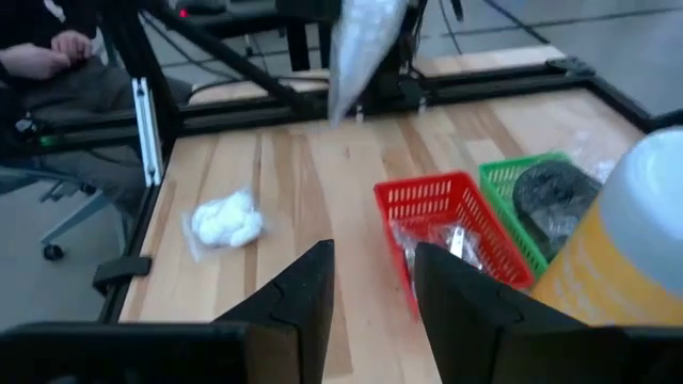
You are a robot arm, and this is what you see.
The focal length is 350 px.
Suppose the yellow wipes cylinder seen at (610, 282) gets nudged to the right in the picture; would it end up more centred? no
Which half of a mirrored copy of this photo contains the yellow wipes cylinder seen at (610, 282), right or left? left
